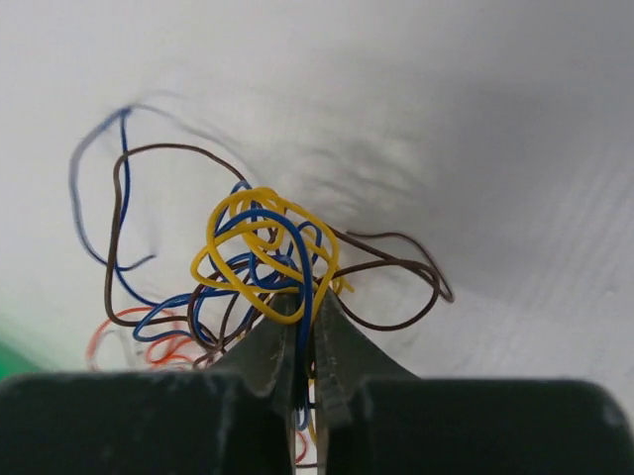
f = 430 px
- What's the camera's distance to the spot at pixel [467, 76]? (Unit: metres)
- 0.135 m
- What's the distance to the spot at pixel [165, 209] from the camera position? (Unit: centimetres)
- 19.7 cm
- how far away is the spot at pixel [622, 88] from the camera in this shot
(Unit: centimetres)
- 12.1 cm
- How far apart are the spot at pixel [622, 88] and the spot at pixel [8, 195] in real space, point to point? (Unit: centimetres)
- 28.7 cm
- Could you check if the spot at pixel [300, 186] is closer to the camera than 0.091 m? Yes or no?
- no
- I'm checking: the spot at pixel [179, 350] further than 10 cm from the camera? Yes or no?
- yes
